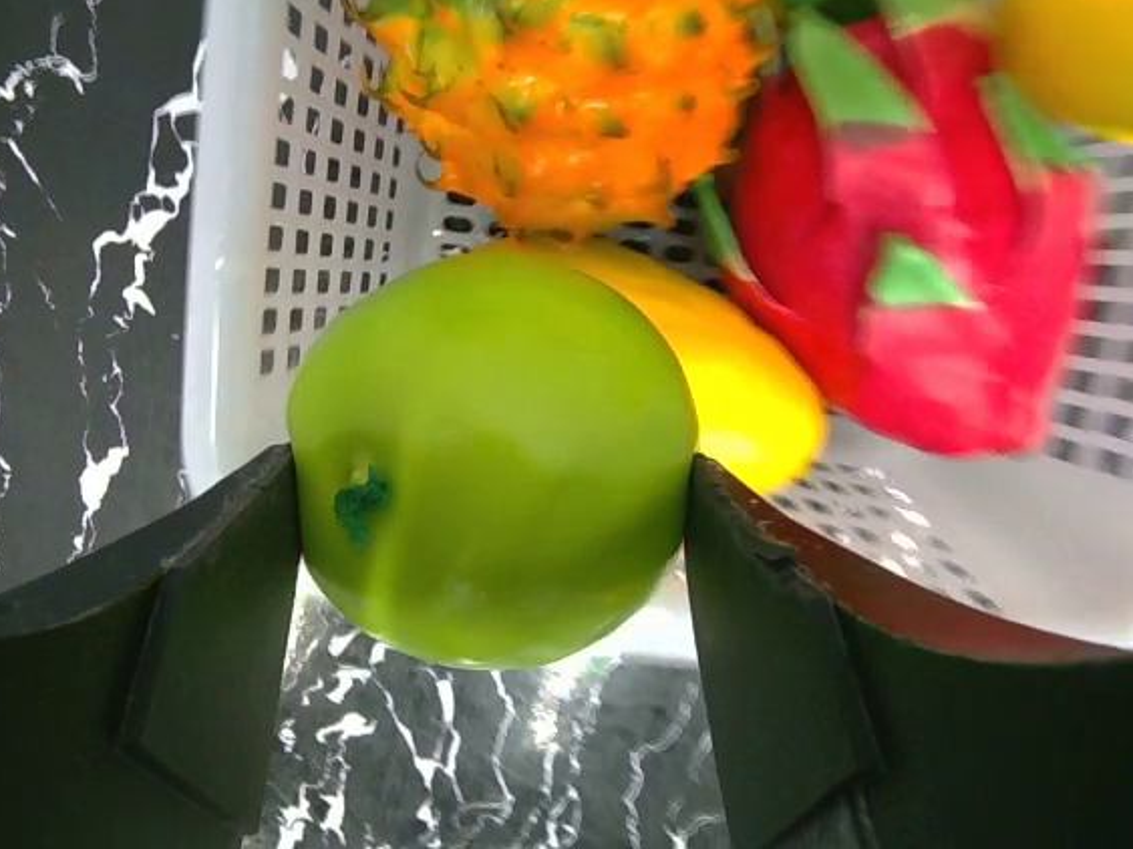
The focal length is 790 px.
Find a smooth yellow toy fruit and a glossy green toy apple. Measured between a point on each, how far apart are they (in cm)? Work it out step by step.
Smooth yellow toy fruit: at (745, 387), depth ~ 21.5 cm
Glossy green toy apple: at (492, 459), depth ~ 11.7 cm
Difference in the image plane ~ 6.8 cm
Depth difference = 21.5 - 11.7 = 9.8 cm
Straight-line distance = sqrt(difference in the image plane**2 + depth difference**2) = sqrt(6.8**2 + 9.8**2) = 11.9 cm
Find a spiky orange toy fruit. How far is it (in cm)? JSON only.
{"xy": [566, 45], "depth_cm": 16.5}
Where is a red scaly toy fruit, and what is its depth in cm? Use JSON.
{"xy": [908, 266], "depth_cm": 18.6}
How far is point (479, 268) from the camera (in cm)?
13.5
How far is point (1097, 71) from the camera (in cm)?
15.3
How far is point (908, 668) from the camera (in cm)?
6.7
